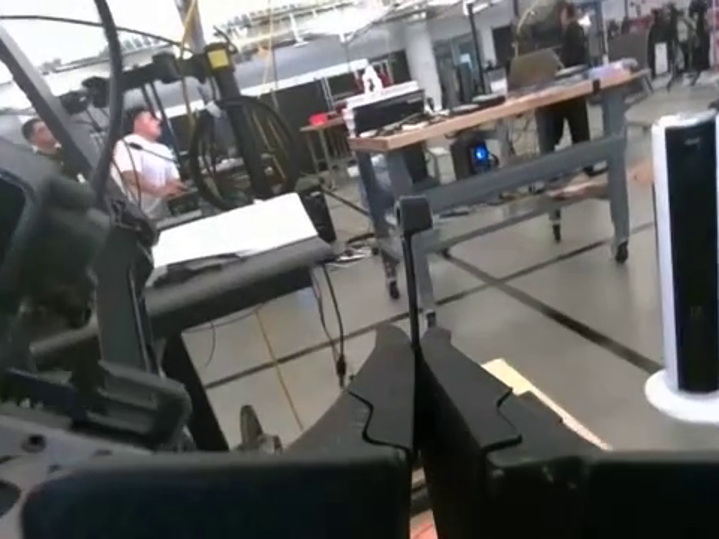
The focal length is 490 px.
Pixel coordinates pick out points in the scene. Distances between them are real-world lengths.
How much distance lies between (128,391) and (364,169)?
247.1cm

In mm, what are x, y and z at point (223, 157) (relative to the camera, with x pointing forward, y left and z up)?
(1135, 316, 261)

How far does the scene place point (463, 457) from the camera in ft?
0.221

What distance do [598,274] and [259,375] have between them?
6.048 ft

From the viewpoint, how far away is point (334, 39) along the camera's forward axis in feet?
15.617

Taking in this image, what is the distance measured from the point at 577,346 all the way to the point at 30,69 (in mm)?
1999

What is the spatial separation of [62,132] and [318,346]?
194.9cm

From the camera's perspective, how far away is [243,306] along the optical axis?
2.482ft

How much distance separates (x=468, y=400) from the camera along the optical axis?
71mm

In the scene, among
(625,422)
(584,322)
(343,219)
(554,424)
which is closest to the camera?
(554,424)

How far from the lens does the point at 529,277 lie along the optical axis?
2.712m

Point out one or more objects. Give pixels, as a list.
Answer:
- thin upright black strip (412, 262)

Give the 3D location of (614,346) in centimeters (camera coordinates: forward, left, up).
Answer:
(193.4, -104.0, -31.4)

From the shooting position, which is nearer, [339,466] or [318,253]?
[339,466]

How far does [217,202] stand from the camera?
111.6 cm

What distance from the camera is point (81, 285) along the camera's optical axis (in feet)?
0.589

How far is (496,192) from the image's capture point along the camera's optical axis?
2266mm
